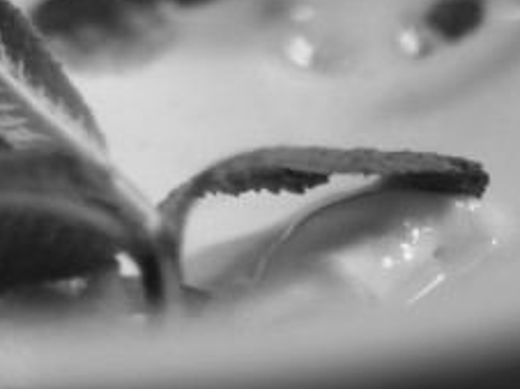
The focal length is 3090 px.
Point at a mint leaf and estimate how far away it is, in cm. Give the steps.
Location: (316, 173)
Endpoints: (159, 203), (479, 164)
Size in pixels = √((479 - 159)² + (203 - 164)²) = 322 px
Real size ≈ 2.6 cm
Distance = focal length × real size / size in pixels = 3090 × 2.6 / 322 = 25.0 cm
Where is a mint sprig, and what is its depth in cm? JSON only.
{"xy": [49, 169], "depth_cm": 23.5}
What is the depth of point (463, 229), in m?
0.254
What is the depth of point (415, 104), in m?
0.274
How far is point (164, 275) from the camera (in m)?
0.235
